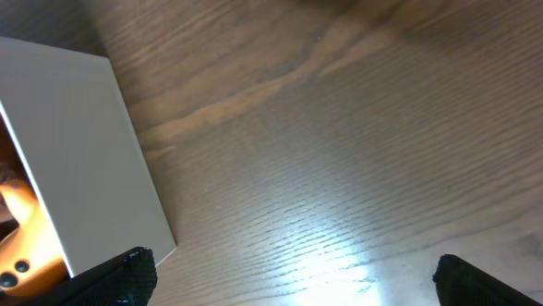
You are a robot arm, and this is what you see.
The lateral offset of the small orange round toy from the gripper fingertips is 20.9cm to the left.
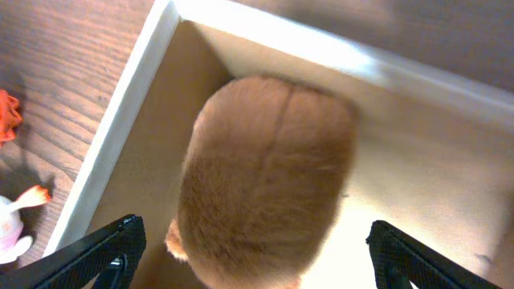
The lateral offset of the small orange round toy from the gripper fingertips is 20.2cm to the left.
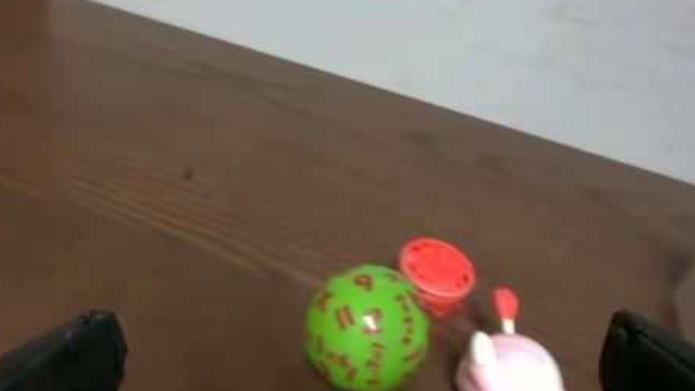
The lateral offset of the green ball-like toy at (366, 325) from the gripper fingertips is 0.7cm to the right.
